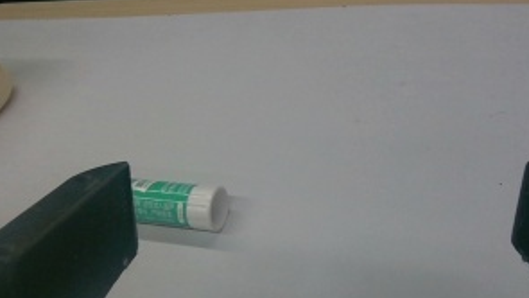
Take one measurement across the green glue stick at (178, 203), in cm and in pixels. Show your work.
Real size ≈ 2.4 cm
Opposite edges: (176, 227), (181, 184)
Apparent size = sqrt((181 - 176)^2 + (227 - 184)^2) = 43 px
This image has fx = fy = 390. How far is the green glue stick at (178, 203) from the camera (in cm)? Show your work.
Distance = focal length * real size / apparent size = 390 * 2.4 / 43 = 21.8 cm
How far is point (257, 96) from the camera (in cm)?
31.0
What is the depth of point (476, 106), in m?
0.263
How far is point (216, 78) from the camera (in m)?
0.337
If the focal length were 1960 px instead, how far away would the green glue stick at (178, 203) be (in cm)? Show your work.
Distance = focal length * real size / apparent size = 1960 * 2.4 / 43 = 109.4 cm
